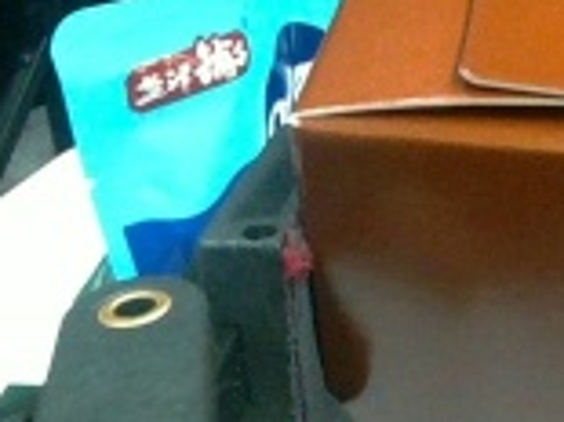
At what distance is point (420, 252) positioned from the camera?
0.07 metres

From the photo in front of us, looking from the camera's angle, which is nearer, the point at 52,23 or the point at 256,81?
the point at 256,81

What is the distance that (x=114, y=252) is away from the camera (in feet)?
0.69

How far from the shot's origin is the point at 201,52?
21.5 cm

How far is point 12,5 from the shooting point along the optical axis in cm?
158.0

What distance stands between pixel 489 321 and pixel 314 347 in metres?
0.02

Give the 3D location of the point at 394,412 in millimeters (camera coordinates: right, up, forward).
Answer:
(13, -22, 89)

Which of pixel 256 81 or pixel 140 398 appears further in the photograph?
pixel 256 81

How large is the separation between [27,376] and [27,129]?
136.3 centimetres

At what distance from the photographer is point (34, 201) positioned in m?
0.61

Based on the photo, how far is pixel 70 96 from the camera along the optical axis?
19.2 cm

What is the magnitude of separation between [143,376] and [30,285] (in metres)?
0.49

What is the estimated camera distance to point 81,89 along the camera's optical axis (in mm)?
193

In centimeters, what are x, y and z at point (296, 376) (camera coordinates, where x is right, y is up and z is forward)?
(0.2, -1.6, 8.3)

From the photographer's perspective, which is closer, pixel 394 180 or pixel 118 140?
pixel 394 180

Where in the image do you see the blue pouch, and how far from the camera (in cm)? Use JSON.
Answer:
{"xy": [198, 110], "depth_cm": 21.8}

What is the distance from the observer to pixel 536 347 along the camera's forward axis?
78 mm

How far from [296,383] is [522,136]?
0.04 metres
